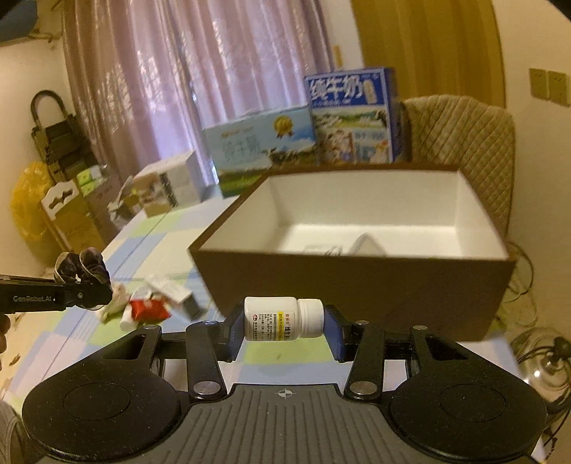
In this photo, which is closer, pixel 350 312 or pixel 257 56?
pixel 350 312

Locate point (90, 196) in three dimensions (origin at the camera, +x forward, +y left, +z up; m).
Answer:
(1.066, 0.974, 0.255)

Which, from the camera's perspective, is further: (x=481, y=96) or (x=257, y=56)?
(x=257, y=56)

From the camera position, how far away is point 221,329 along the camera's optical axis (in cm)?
9.6

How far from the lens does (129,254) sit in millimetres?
570

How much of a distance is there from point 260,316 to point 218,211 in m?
0.57

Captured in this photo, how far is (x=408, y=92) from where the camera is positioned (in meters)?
0.61

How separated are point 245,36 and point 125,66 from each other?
822 mm

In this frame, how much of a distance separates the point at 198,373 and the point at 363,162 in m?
0.67

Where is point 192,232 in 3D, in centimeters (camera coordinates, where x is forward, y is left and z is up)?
(58.6, 21.0, 3.2)

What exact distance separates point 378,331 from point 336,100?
63.8 cm

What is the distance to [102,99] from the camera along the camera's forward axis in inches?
53.36

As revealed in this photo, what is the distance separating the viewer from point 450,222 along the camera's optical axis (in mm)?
399

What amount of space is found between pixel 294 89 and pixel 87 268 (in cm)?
148.2

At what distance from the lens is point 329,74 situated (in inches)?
21.62

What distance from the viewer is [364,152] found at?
2.040 ft

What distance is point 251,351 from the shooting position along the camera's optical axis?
11.74 inches

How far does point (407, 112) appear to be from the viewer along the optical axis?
23.44 inches

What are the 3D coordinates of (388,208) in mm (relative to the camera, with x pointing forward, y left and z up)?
(429, -177, 65)

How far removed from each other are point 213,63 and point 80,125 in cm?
121.9

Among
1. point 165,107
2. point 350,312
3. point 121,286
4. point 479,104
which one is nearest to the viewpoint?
point 350,312

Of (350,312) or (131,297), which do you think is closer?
(350,312)

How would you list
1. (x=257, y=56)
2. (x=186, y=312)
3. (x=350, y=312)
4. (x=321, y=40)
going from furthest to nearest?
(x=257, y=56) → (x=321, y=40) → (x=186, y=312) → (x=350, y=312)
